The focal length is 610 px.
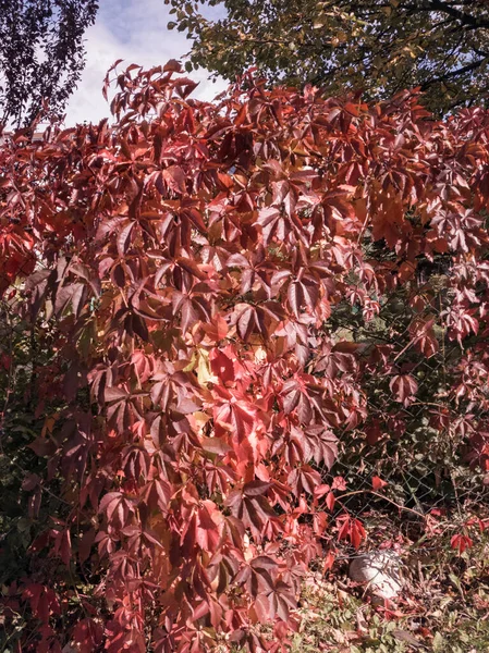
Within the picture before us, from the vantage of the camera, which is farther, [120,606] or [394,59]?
[394,59]

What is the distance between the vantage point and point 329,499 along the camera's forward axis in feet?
9.23

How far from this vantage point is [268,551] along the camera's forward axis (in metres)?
2.12

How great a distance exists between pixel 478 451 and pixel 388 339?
732 mm

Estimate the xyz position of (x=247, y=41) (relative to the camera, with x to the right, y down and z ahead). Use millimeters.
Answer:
(39, -3401, 7281)

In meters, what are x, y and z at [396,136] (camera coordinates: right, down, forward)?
(0.52, -0.64, 2.07)

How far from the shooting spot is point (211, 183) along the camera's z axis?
1.85 meters

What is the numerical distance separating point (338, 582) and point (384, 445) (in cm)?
76

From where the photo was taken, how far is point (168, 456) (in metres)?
1.66

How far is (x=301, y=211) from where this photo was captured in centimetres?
212

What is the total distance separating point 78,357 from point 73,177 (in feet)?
1.98

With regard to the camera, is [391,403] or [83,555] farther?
[391,403]

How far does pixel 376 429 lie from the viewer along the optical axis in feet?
10.8

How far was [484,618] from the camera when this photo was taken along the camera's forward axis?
284cm

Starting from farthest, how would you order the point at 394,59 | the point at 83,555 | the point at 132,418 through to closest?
the point at 394,59
the point at 83,555
the point at 132,418

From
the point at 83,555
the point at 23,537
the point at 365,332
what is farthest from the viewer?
the point at 365,332

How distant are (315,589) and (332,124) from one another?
227 cm

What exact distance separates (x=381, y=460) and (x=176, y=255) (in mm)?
2163

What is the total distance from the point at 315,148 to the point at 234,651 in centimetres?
203

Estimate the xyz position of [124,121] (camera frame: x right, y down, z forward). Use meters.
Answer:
(-0.38, -0.65, 1.92)

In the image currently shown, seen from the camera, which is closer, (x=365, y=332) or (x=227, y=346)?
(x=227, y=346)

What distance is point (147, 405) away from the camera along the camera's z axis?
173cm

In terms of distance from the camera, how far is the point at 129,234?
1583mm
